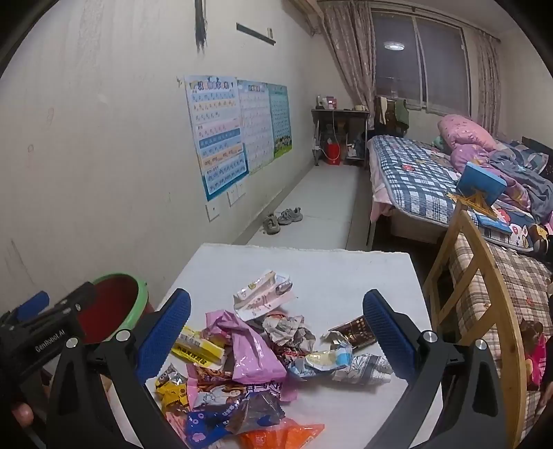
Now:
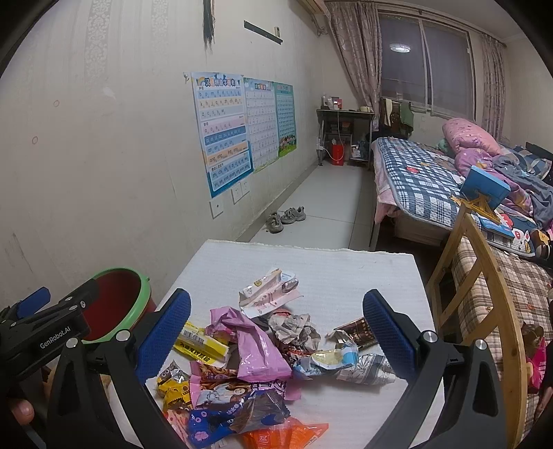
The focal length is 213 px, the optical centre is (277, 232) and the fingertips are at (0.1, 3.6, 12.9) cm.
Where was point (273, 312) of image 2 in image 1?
[267, 315]
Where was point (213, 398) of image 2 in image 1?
[210, 399]
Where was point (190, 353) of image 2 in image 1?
[187, 356]
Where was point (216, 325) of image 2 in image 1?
[211, 328]
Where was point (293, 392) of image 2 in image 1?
[289, 393]
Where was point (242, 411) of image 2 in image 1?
[237, 412]
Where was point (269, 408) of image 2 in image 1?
[265, 409]
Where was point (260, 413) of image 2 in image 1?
[256, 414]
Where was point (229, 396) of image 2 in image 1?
[225, 398]
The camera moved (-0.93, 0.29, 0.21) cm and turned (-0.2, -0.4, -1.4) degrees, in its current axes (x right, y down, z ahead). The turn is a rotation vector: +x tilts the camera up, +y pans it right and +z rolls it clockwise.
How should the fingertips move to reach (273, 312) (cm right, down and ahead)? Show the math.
Match in image 1: (267, 315)
Lens distortion: small
With the camera's turn undone = (267, 315) rotated by (0.2, 0.4, 1.4) degrees = (266, 314)
Parallax in x = 266 − 273 = -7 px, too small to triangulate
Depth by eye ≈ 29.5 cm
Right of the camera ≈ -0.6 cm
Down from the camera ≈ 11.7 cm
Offset = (right, down, depth) − fingertips = (-0.6, 11.7, 29.5) − (0.1, 3.6, 12.9) = (-0.7, 8.1, 16.6) cm
Between the fingers? no
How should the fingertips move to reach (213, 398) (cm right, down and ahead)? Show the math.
Match in image 1: (210, 399)
Lens distortion: too large to triangulate
Depth by eye ≈ 19.1 cm
Right of the camera ≈ -7.7 cm
Down from the camera ≈ 20.0 cm
Offset = (right, down, depth) − fingertips = (-7.7, 20.0, 19.1) − (0.1, 3.6, 12.9) = (-7.8, 16.4, 6.2) cm
Between the fingers? no
